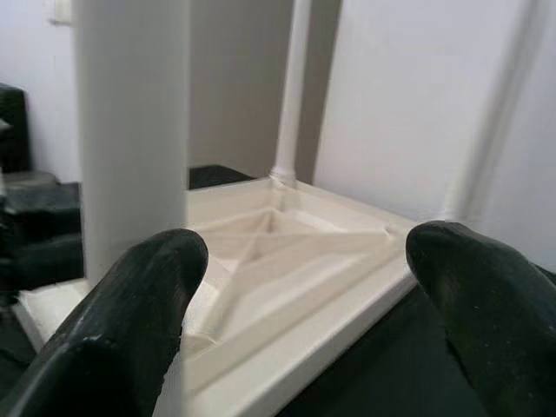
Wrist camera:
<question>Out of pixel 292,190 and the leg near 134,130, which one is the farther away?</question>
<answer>pixel 292,190</answer>
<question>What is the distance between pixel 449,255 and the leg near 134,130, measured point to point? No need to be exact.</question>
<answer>0.08 m</answer>
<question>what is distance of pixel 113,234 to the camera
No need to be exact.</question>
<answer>0.09 m</answer>
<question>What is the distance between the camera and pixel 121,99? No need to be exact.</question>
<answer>0.08 m</answer>
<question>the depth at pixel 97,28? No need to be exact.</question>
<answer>0.08 m</answer>
